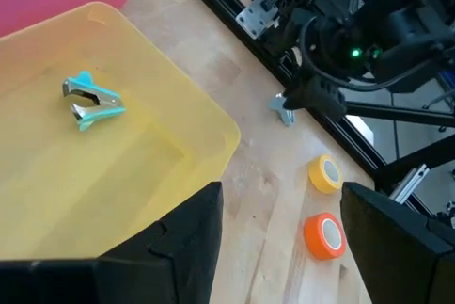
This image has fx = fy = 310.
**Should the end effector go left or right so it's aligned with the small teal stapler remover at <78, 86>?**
I'd say left.

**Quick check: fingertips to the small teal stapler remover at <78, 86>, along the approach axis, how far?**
I'd say 17.0 cm.

